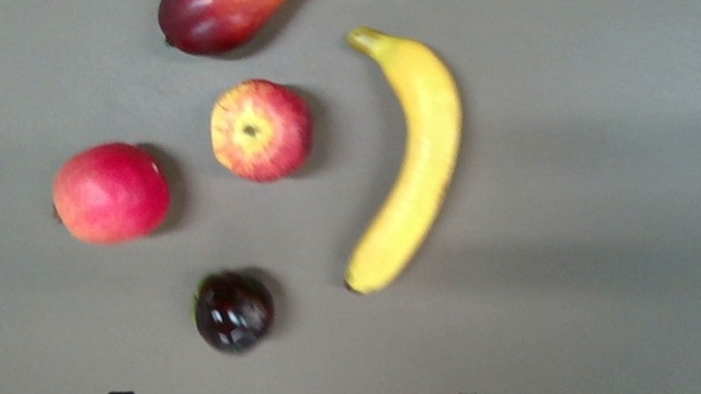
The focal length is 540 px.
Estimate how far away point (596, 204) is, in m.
0.393
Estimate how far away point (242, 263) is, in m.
0.437
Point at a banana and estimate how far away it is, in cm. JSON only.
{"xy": [424, 85], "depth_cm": 36.1}
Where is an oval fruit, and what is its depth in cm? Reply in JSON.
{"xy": [234, 303], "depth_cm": 39.2}
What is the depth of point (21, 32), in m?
0.427
